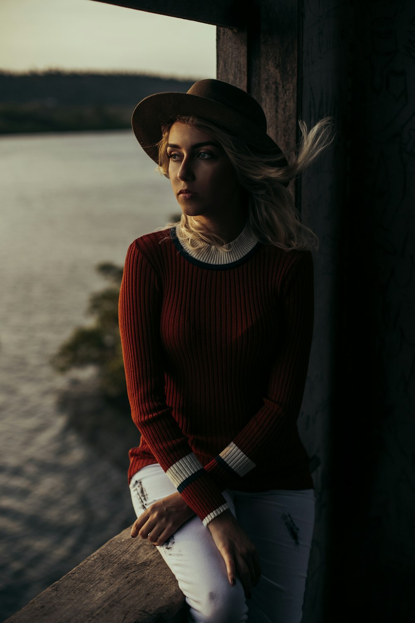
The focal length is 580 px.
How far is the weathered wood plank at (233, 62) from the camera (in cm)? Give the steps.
Edge pixels: (234, 28), (234, 85)
Physical size ~ 17.9 cm
Size in pixels = 85 - 28 = 57 px
Distance from the camera = focal length * physical size / size in pixels = 580 * 17.9 / 57 = 182.1 cm
